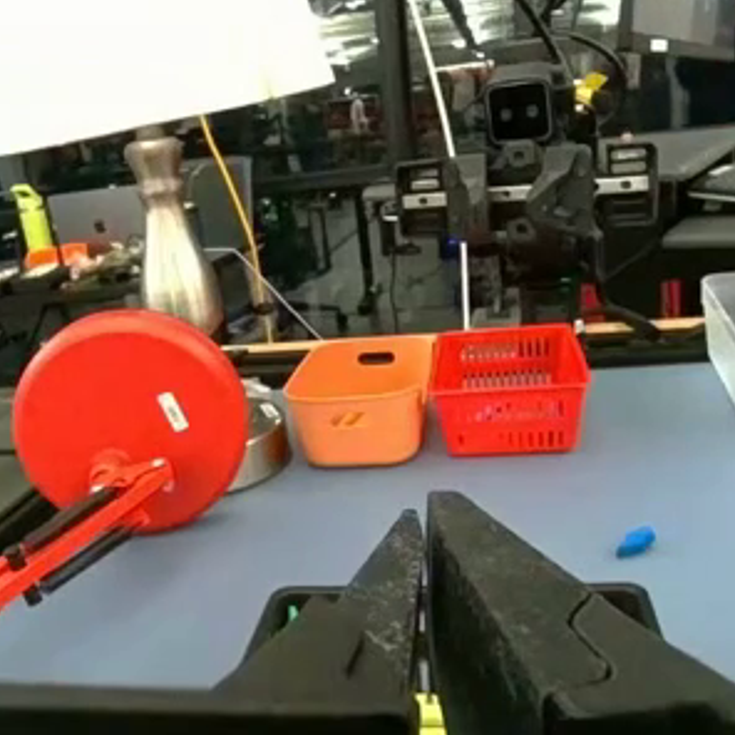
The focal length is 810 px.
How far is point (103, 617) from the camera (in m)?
0.444
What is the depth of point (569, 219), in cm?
54.2
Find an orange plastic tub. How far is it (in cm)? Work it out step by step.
Position in the image: (336, 420)
Endpoints: (292, 407), (426, 398)
Size in pixels = √((426 - 292)² + (407 - 398)²) = 134 px
True size ≈ 9.6 cm
Distance from the camera = focal length · true size / size in pixels = 810 · 9.6 / 134 = 58.0 cm
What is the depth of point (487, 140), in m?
0.580
